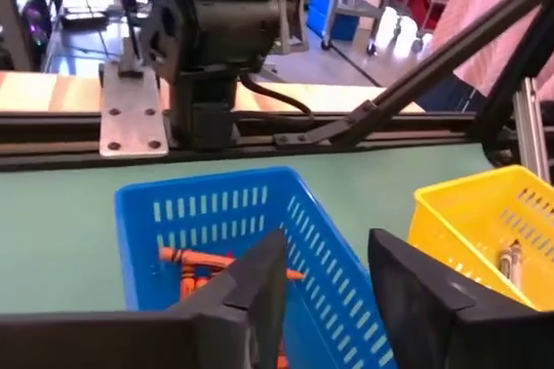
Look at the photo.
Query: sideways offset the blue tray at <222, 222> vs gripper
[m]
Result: 0.060 meters left
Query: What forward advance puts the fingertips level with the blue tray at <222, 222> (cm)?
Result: 10.4 centimeters
